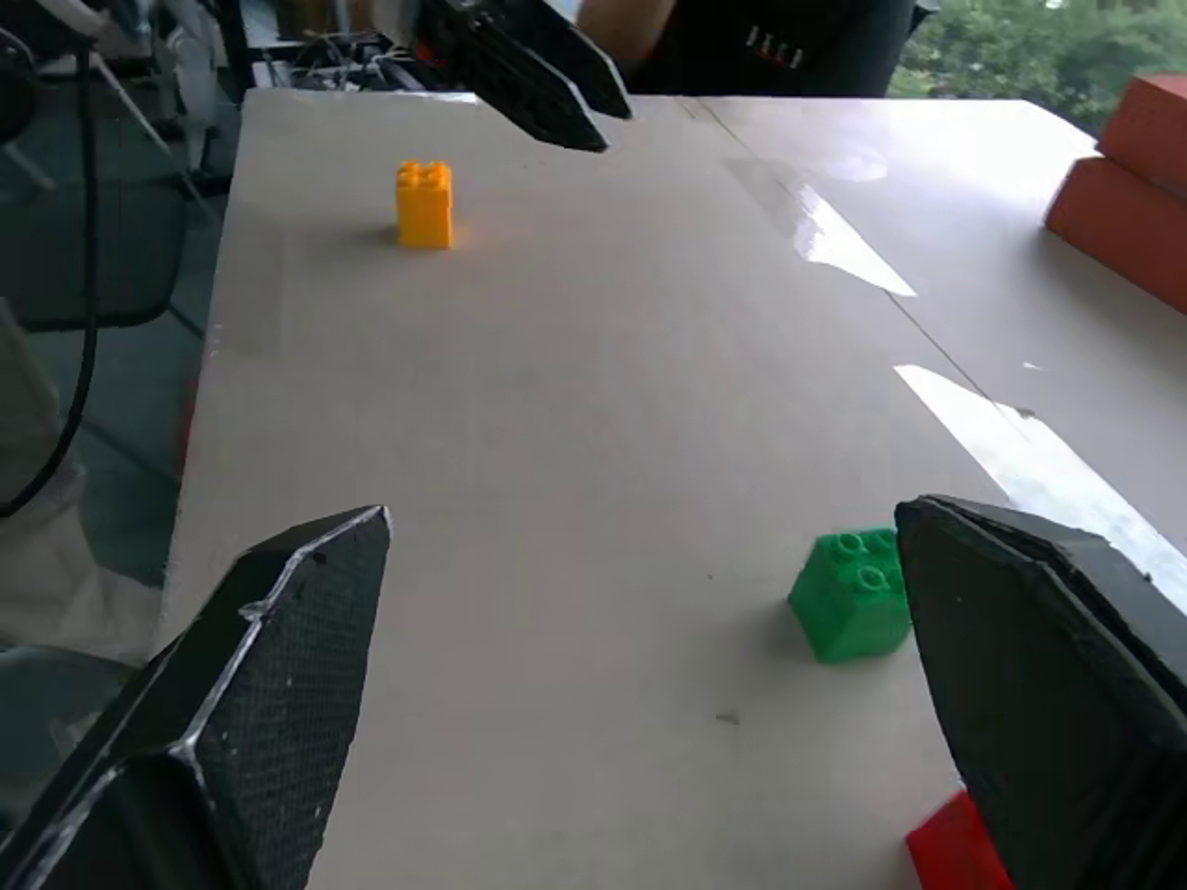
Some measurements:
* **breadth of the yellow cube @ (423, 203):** 31 mm
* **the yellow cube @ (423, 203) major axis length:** 49 mm
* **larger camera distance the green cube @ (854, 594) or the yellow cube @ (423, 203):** The yellow cube
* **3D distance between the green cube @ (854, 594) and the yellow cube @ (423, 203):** 318 mm
